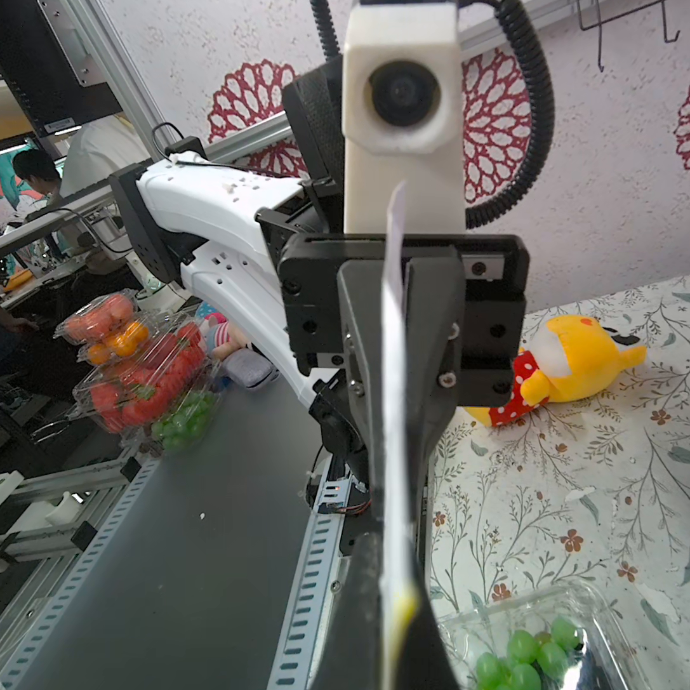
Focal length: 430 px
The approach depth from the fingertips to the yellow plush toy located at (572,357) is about thirty-three centimetres.
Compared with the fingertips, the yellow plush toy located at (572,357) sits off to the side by twenty centimetres right.
